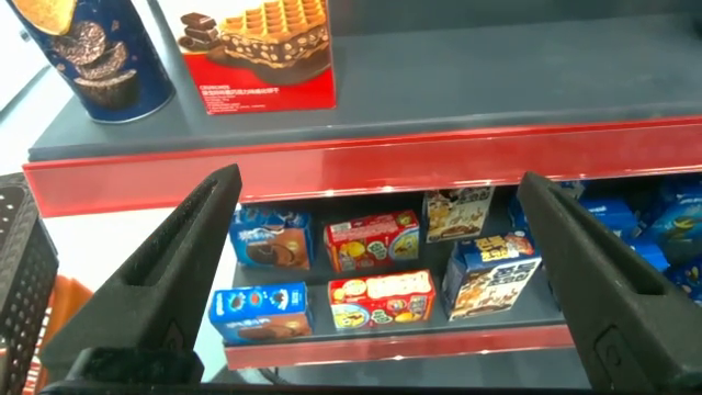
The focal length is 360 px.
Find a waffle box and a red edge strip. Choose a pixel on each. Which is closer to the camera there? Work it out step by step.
Waffle box: at (255, 43), depth ≈ 21.8 cm
Red edge strip: at (478, 157), depth ≈ 24.8 cm
Compare the depths: 21.8 < 24.8
Closer to the camera: waffle box
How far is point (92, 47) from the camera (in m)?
0.217
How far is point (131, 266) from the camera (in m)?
0.081
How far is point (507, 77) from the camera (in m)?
0.273
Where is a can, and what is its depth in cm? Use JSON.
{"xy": [89, 34], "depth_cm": 21.1}
